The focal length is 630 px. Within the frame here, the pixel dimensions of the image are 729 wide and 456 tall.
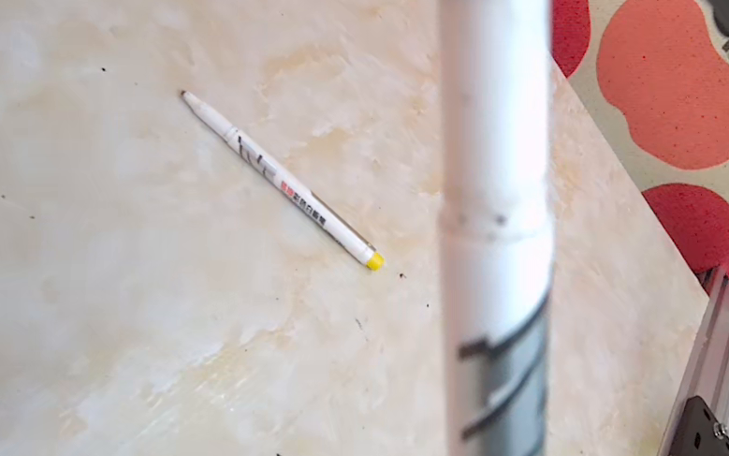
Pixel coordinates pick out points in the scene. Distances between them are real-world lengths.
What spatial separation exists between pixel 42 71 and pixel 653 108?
55.5cm

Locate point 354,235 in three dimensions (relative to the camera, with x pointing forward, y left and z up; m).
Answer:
(0.360, 0.002, -0.004)

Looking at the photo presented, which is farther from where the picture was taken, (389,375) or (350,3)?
(350,3)

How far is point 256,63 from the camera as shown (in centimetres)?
38.6

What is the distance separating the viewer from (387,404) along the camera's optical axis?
0.335 metres

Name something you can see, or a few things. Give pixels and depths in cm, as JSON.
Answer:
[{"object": "white-and-brown pen", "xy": [499, 157], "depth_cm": 5.1}, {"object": "white-and-yellow pen", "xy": [279, 183], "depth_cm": 35.2}]

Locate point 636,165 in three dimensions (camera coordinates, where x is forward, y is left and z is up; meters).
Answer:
(0.667, -0.310, 0.067)

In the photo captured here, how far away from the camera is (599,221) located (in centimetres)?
53.7

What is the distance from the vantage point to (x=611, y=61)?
0.643 meters

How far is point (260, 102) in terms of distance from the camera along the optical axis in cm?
37.6

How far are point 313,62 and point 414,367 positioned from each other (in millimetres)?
189

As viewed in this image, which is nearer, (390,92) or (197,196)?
(197,196)

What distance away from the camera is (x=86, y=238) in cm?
29.2

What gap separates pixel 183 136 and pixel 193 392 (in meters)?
0.121

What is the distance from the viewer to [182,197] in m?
0.323

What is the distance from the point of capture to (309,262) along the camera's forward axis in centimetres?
34.7

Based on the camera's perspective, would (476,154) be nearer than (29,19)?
Yes

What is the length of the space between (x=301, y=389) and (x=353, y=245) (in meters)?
0.082
